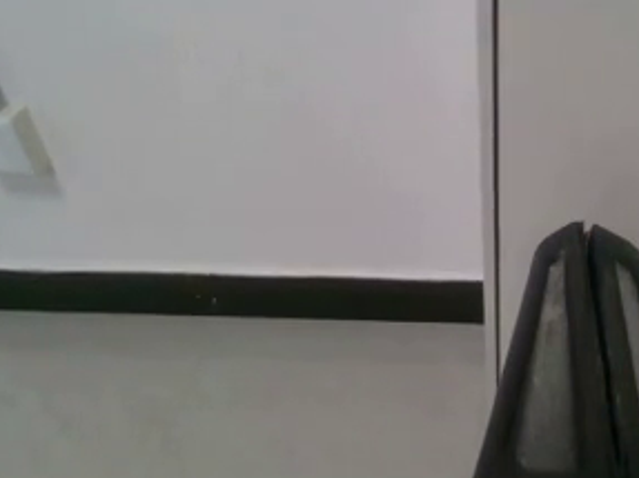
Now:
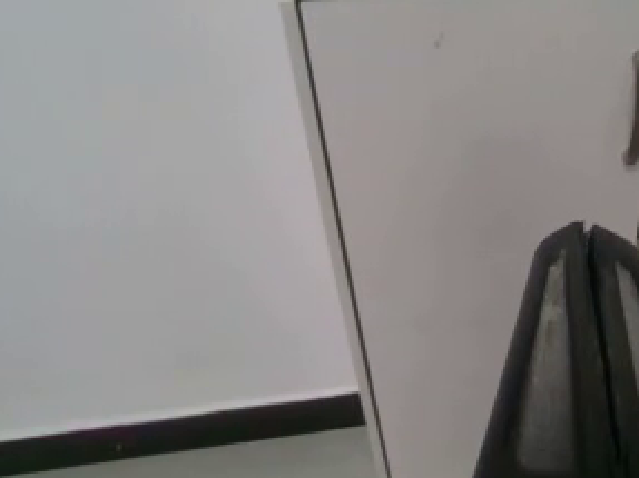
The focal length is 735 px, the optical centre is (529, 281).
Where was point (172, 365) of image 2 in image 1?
[280, 213]
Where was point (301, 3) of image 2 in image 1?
out of view
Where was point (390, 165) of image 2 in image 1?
out of view
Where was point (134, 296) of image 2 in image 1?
[252, 119]
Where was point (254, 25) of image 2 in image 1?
out of view
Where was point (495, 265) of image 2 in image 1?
out of view
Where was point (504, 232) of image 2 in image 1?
out of view
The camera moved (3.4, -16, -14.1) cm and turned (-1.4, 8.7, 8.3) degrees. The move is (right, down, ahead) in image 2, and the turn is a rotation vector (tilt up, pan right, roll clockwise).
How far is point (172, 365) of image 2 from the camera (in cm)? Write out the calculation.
Same point in image 1: (280, 213)
Lens distortion: small
Corrected for the turn = (280, 213) rotated by (1.4, -8.7, -8.3) degrees = (138, 237)
Disparity in y = 237 - 365 = -128 px
Pixels from centre = 237 - 281 = -44 px
Depth = (focal length · move down - pixels from centre · move ahead) / disparity = (735 · (-16) - (-44) · (-14.1)) / (-128) = (-11760 - 620.4) / (-128) = -12380.4 / (-128) = 96.7 cm
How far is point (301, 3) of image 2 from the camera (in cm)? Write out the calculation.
Same point in image 1: out of view, so can't triangulate
Depth by eye ≈ 42.6 cm
